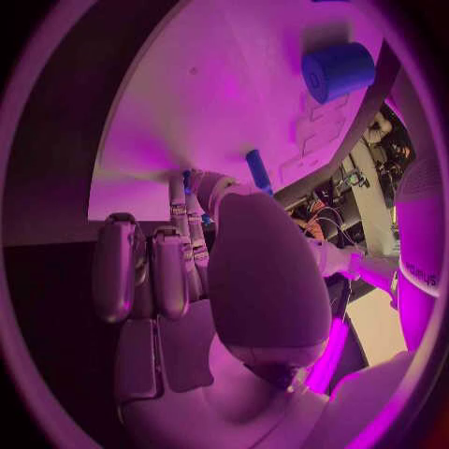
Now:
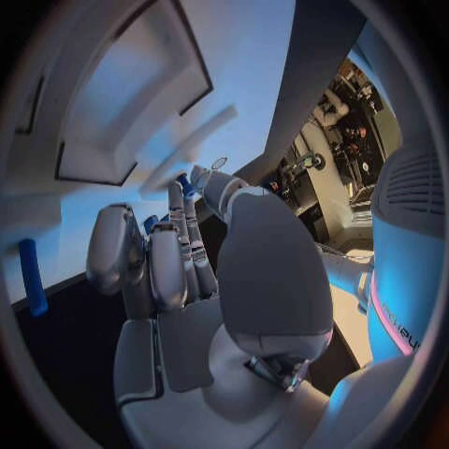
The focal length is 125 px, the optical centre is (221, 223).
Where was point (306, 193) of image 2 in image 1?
[351, 210]
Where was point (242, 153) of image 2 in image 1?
[321, 161]
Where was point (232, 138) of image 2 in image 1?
[323, 152]
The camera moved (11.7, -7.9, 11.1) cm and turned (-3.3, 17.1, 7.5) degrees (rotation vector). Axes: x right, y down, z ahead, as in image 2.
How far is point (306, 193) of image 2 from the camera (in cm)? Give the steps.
In image 1: (351, 210)
Lens distortion: too large to triangulate
Estimated depth ≈ 120.3 cm
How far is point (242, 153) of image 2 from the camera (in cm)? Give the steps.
In image 1: (321, 161)
Lens distortion: too large to triangulate
Estimated depth ≈ 17.9 cm
